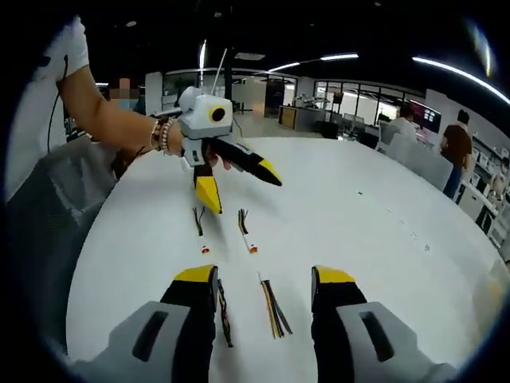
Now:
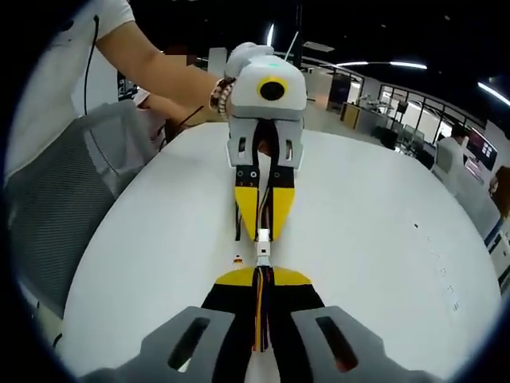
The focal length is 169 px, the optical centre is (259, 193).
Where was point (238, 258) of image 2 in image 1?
[205, 248]
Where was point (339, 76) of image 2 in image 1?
[272, 81]
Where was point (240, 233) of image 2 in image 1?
[202, 230]
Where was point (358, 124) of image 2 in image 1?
[296, 124]
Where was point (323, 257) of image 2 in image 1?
[277, 231]
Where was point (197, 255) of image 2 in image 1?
[171, 255]
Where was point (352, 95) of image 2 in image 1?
[287, 97]
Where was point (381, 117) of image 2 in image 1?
[318, 112]
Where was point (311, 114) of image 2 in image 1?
[248, 124]
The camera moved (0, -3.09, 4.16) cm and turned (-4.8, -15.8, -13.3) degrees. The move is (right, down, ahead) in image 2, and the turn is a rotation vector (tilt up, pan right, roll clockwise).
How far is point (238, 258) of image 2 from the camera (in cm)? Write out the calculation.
Same point in image 1: (205, 248)
Lens distortion: small
Without the rotation = (205, 248) rotated by (4.8, 15.8, 13.3) degrees = (245, 223)
Disparity in y = 223 - 258 = -35 px
Pixels from centre = 223 - 193 = 30 px
Depth = (focal length × move down - pixels from centre × move ahead) / disparity = (169 × (-3.09) - 30 × 4.16) / (-35) = (-522.21 - 124.8) / (-35) = -647.01 / (-35) = 18.5 cm
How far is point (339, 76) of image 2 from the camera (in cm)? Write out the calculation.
Same point in image 1: (272, 81)
Lens distortion: too large to triangulate
Depth by eye ≈ 418.0 cm
